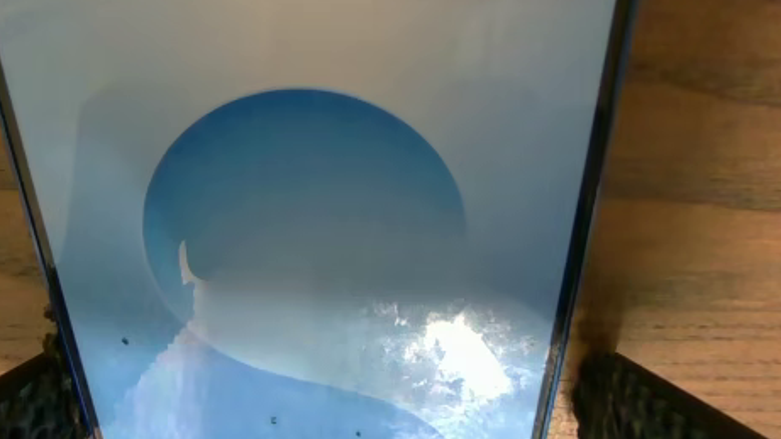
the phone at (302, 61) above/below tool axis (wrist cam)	0.057 m up.
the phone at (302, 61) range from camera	0.064 m.
